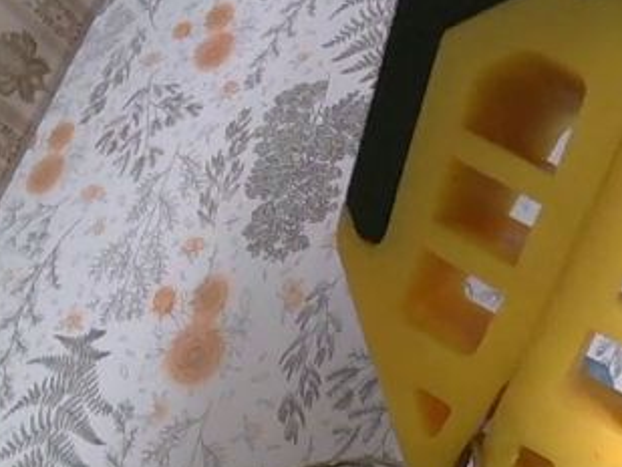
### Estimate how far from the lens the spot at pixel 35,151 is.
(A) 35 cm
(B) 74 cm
B

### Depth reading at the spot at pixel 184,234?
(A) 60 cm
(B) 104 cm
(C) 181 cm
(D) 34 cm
A

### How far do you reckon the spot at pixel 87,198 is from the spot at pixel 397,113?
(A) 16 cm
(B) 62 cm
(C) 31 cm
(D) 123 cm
B

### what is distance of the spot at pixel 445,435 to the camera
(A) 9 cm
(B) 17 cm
A

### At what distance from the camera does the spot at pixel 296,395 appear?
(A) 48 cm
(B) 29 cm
A

